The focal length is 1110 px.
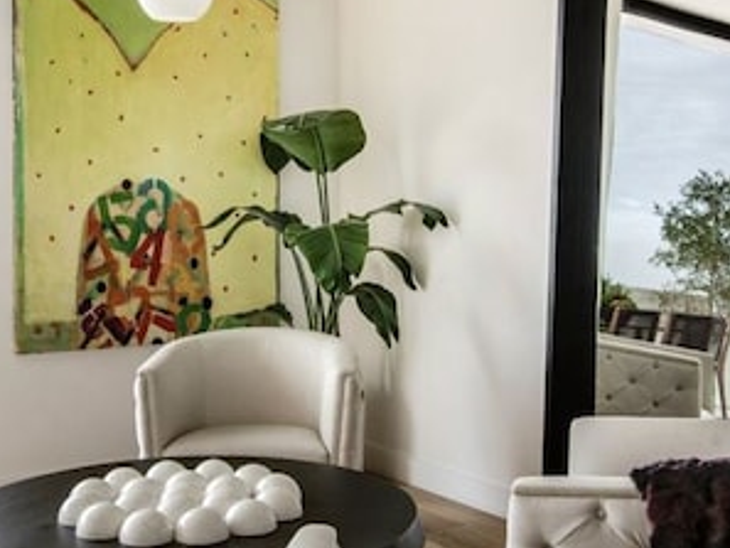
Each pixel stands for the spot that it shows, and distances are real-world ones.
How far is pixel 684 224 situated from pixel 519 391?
1.03 m

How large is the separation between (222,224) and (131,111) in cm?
67

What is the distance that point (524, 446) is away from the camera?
14.1ft

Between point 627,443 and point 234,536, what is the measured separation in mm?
989

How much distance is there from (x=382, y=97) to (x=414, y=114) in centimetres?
27

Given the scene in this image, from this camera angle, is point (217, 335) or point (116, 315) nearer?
point (217, 335)

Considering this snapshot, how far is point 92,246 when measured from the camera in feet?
15.4

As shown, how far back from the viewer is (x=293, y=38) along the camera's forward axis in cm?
515

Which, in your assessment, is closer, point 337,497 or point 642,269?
point 337,497

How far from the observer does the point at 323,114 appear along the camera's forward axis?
472cm

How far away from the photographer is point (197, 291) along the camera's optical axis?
4.93 m

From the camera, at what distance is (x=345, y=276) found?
174 inches

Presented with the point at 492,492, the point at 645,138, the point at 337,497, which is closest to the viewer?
the point at 337,497

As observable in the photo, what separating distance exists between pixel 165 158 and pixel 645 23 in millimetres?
2140

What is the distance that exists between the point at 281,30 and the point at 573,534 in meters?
3.47

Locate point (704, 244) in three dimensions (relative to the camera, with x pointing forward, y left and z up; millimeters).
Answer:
(3539, -1061, 95)

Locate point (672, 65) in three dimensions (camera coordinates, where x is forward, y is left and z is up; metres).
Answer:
(3.64, -1.00, 0.68)

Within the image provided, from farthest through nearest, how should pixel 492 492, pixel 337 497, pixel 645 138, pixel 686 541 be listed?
pixel 492 492 → pixel 645 138 → pixel 337 497 → pixel 686 541

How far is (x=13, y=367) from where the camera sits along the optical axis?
179 inches

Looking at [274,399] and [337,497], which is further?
[274,399]

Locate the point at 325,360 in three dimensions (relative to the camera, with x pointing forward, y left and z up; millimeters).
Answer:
(3823, 138, -294)

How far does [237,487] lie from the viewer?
261 cm

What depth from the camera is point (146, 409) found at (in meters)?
3.62
